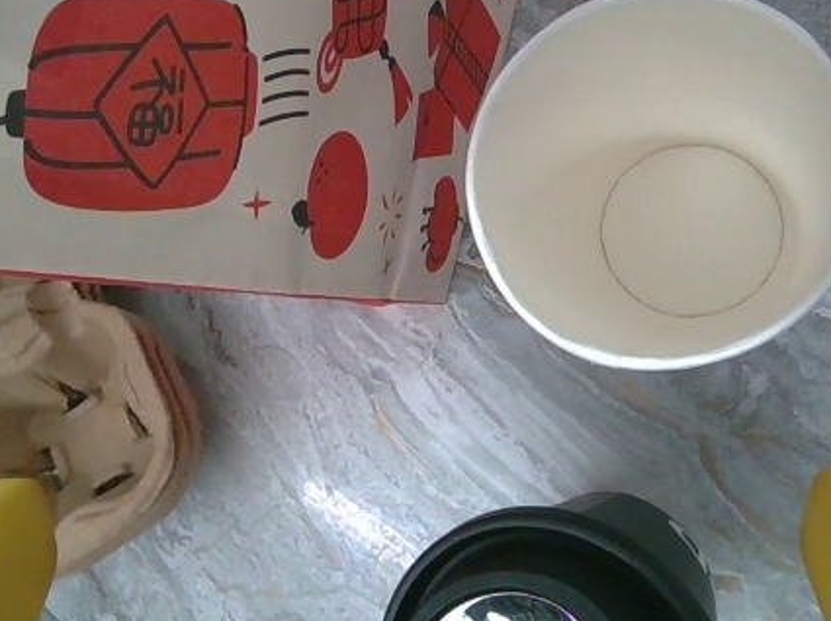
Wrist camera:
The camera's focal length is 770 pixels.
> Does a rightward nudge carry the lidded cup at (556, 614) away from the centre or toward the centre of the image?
Away from the centre
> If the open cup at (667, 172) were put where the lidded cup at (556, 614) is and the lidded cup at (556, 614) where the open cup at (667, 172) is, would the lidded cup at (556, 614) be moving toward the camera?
No
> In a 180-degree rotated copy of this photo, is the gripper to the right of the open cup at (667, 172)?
Yes
